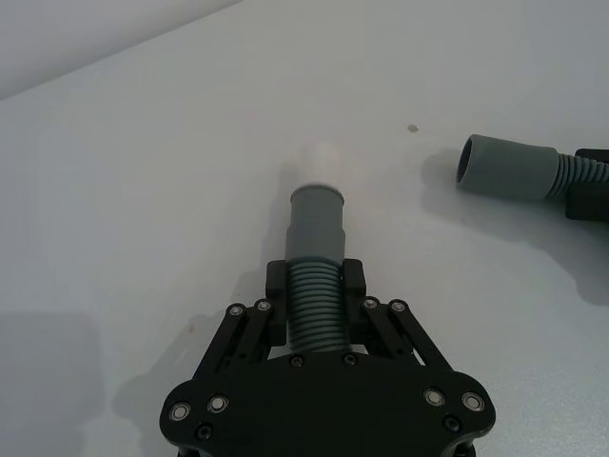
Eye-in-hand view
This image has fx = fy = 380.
(1) What's the depth to the narrower smooth collar in metres? If something is missing from the image, reply "missing".
Solution: 0.152 m
